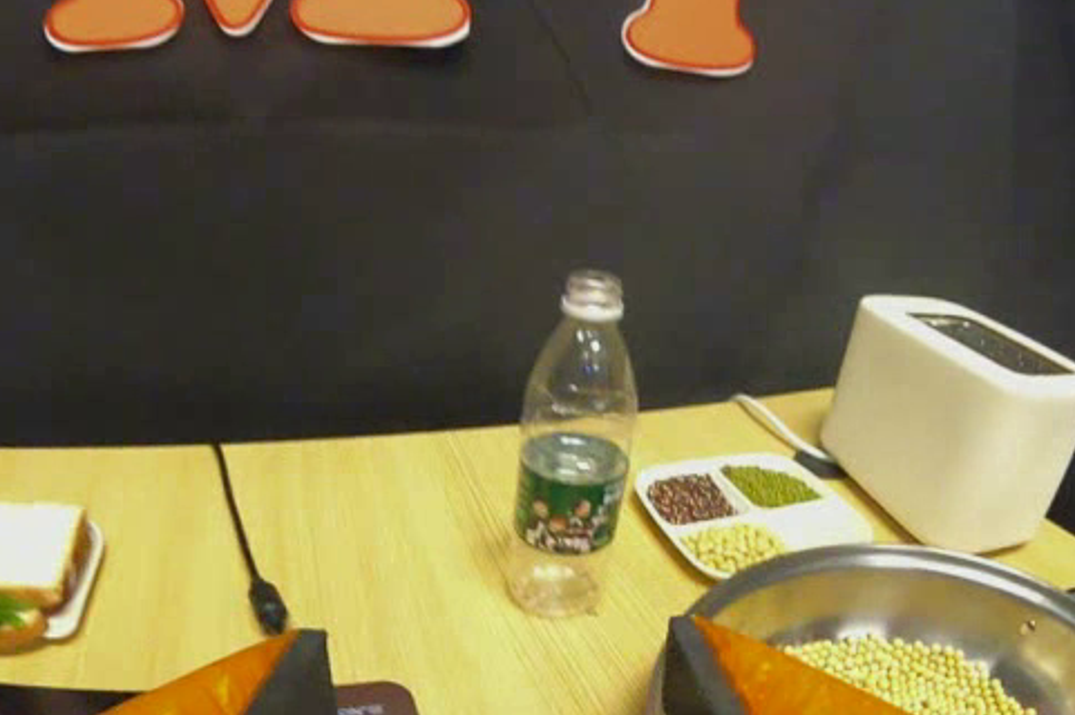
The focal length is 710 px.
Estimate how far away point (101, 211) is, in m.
0.550
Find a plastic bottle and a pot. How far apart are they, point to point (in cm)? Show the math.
Plastic bottle: at (584, 387), depth ≈ 34.8 cm
Pot: at (953, 584), depth ≈ 33.1 cm
Difference in the image plane ≈ 27.1 cm
Depth difference = 34.8 - 33.1 = 1.7 cm
Distance = √(difference in the image plane² + depth difference²) = √(27.1² + 1.7²) = 27.2 cm
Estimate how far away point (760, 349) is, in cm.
81.1
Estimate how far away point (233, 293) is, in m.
0.615
